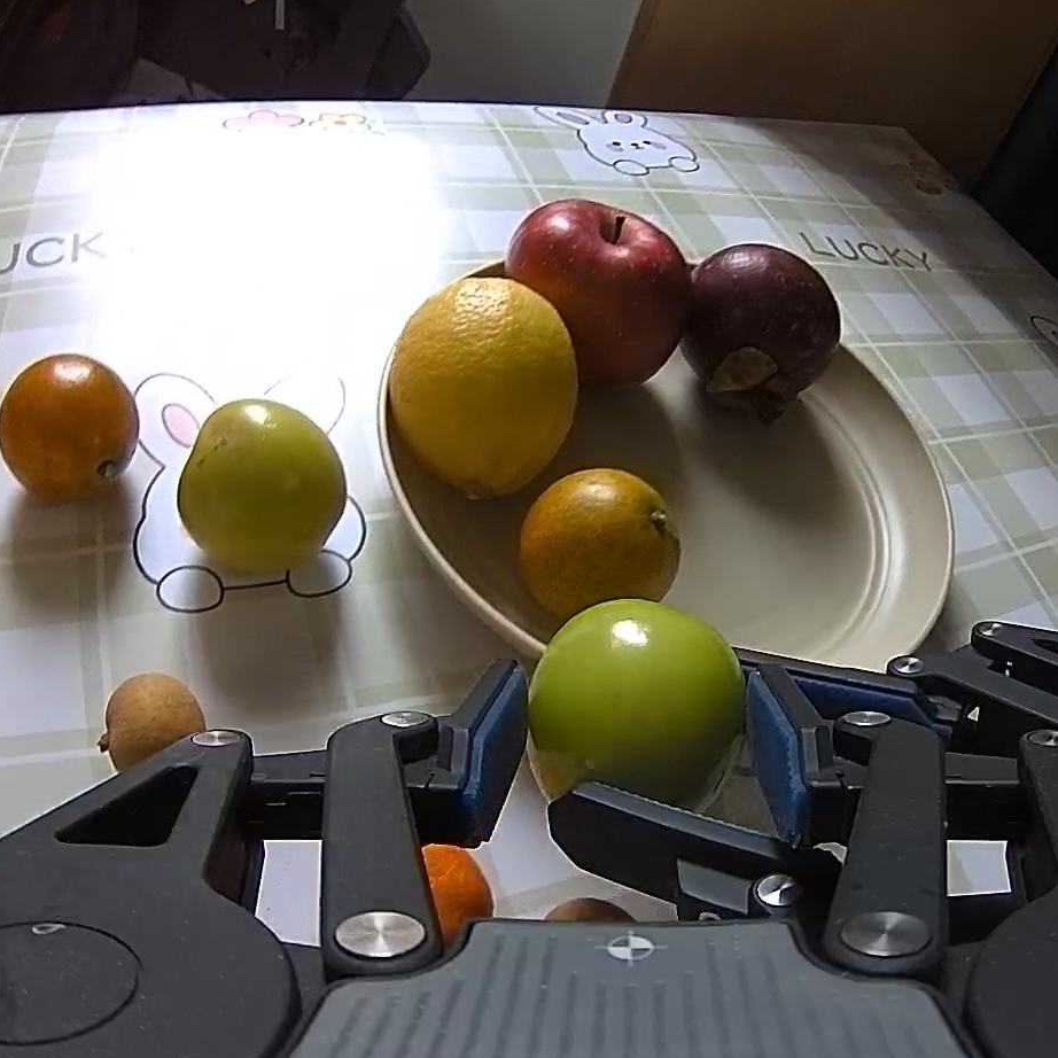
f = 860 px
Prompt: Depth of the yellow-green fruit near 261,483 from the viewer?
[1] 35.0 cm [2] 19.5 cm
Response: [2]

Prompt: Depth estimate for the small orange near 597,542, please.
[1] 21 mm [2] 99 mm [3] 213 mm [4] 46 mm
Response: [3]

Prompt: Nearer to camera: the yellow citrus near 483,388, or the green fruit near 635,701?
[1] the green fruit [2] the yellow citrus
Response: [1]

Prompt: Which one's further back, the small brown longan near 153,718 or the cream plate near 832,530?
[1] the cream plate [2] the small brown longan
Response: [1]

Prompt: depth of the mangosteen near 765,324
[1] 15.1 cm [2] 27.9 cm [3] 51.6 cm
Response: [2]

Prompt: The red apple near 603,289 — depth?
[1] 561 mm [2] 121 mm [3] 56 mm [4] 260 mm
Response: [4]

